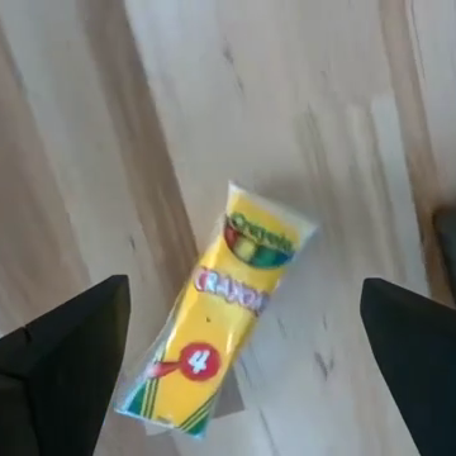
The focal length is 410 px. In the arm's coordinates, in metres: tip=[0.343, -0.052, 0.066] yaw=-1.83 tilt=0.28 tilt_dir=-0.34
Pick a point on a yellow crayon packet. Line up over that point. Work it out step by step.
Yellow crayon packet: at (213, 310)
Where the gripper would land: (236, 281)
Offset right in the image ≈ -0.008 m
Offset up in the image ≈ -0.010 m
Image right, in the arm's axes = (cos(yaw), sin(yaw)) = (cos(-1.83), sin(-1.83)) = (-0.256, -0.967)
Image up, in the arm's axes = (-sin(yaw), cos(yaw)) = (0.967, -0.256)
Move = offset right * image right + offset up * image up = -0.008 * (-0.256, -0.967) + (-0.010) * (0.967, -0.256) = (-0.008, 0.010) m
Goal = tip + move = (0.343, -0.052) + (-0.008, 0.010) = (0.335, -0.042) m
Distance to move = sqrt((-0.008)^2 + 0.010^2) = 0.013 m
Lined up to begin with (within 0.02 m)? 0.013 < 0.02, so yes
